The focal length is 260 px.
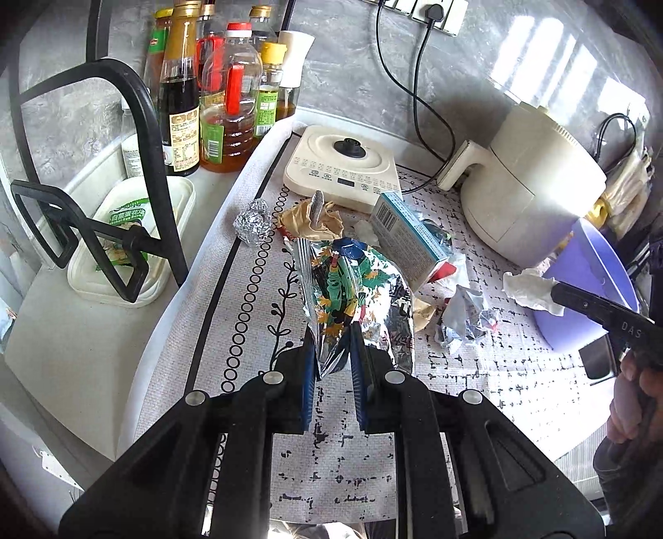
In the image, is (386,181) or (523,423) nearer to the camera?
(523,423)

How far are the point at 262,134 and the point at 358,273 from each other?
0.338m

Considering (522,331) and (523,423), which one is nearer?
(523,423)

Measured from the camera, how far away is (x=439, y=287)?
0.986 feet

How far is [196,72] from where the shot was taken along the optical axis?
0.211 meters

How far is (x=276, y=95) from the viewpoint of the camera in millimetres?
323

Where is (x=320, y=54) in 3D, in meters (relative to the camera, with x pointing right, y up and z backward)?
(-0.018, 0.380, -0.342)

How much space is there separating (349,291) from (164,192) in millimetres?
115

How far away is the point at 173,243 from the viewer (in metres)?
0.148

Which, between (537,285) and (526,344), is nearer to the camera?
(537,285)

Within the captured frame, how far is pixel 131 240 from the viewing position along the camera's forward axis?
5.67 inches

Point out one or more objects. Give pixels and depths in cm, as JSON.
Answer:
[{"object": "foil snack bag", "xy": [352, 286], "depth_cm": 12.0}, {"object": "table", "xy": [232, 265], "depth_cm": 24.2}]

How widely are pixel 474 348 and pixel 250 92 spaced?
1.375 feet

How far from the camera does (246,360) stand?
19.2 centimetres

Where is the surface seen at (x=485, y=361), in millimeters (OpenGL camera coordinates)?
(184, -114, -248)

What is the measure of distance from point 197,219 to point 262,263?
10.2 centimetres

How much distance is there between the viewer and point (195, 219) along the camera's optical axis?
0.872 feet

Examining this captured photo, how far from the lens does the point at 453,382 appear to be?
0.734 feet
